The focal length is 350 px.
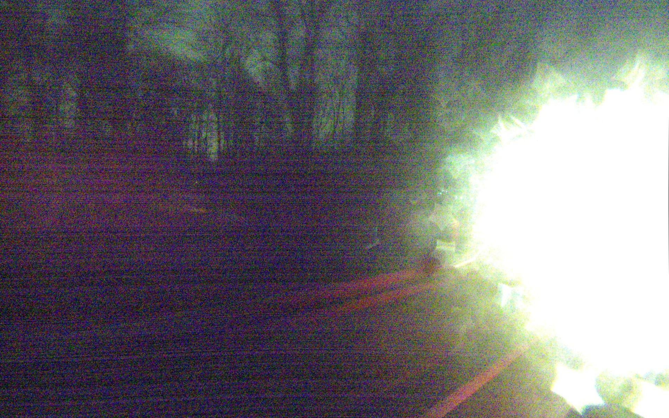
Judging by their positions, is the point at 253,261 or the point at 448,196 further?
the point at 253,261

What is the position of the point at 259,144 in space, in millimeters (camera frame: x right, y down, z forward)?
(-6052, -4982, 29489)

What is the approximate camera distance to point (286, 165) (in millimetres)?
25497

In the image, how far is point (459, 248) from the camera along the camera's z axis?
12.5 m

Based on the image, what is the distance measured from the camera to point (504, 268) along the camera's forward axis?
839 centimetres

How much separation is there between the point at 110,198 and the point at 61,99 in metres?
2.19

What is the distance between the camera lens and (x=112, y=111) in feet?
28.2

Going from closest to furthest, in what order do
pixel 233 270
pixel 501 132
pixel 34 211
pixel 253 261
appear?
pixel 34 211, pixel 233 270, pixel 253 261, pixel 501 132

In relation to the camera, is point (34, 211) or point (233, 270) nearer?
point (34, 211)

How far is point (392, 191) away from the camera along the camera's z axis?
10286 mm

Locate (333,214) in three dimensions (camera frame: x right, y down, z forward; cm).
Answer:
(10, 23, 852)

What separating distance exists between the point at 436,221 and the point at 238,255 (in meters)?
11.2

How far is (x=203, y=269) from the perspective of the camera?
1428 centimetres

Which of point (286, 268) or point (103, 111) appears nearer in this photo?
point (103, 111)

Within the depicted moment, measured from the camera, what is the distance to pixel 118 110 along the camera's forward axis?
900 centimetres

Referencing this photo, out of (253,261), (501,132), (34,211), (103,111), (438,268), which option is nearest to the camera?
(34,211)

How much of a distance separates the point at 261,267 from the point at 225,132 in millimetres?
22733

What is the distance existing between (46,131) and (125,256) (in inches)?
140

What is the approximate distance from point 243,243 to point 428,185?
54.3ft

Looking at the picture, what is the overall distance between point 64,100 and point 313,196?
5841 millimetres

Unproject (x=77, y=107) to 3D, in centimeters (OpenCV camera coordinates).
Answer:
(-551, -204, 754)

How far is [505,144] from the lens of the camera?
38445mm

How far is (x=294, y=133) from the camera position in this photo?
86.8 ft
